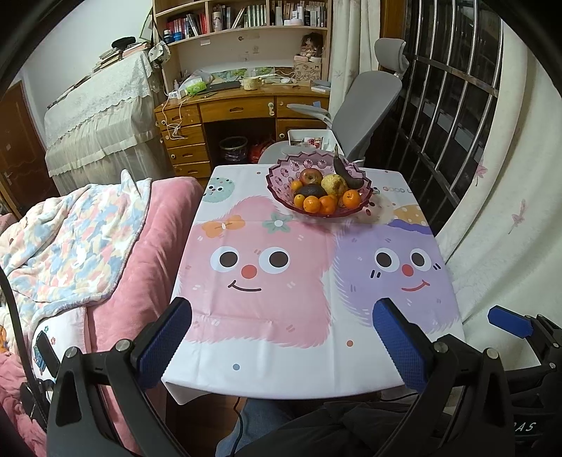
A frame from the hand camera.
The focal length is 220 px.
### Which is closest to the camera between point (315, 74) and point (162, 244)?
point (162, 244)

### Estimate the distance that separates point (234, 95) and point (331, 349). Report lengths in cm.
approximately 137.1 centimetres

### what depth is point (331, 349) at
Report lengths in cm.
approximately 35.5 centimetres

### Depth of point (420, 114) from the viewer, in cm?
approximately 64.3 centimetres

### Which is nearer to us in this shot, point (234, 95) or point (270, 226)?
point (270, 226)

